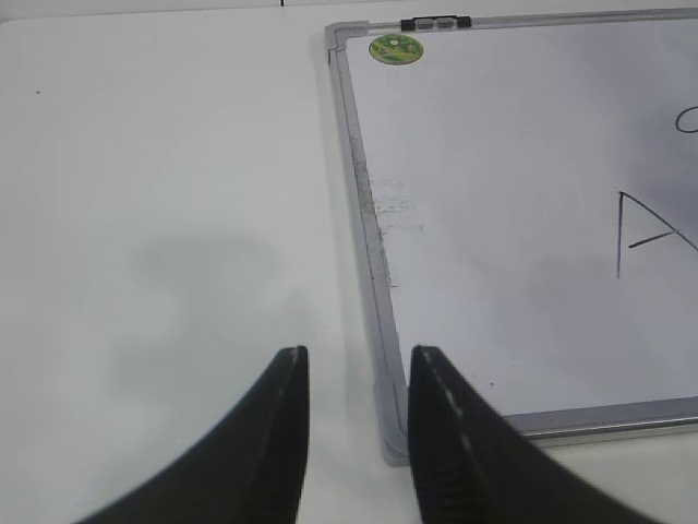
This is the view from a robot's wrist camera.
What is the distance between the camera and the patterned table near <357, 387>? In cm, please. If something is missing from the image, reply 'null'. null
I'd like the distance from the camera to the pale tabletop near <164, 219>. In cm, please. If something is missing from the image, reply 'null'. 41.3 centimeters
what depth is the spot at <563, 88> at
In cm, please. 50.3 centimeters
